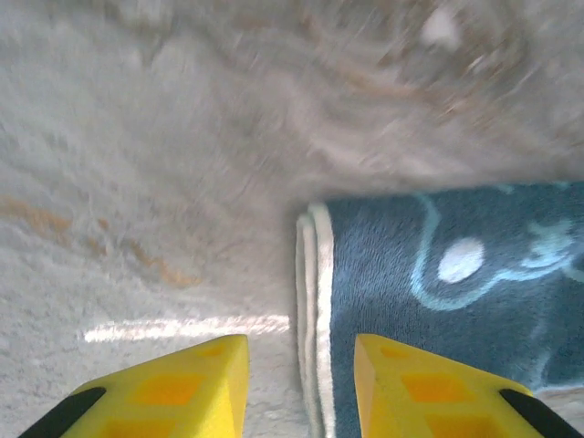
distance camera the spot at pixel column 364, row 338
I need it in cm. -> It's roughly 8.6 cm from the lens.
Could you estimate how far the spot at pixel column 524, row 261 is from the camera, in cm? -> The spot at pixel column 524, row 261 sits about 19.8 cm away.
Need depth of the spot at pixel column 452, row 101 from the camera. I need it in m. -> About 0.178 m.
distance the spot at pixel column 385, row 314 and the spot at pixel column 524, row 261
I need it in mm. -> Approximately 89 mm.
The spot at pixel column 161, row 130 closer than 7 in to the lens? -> yes
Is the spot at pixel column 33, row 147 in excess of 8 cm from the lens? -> yes
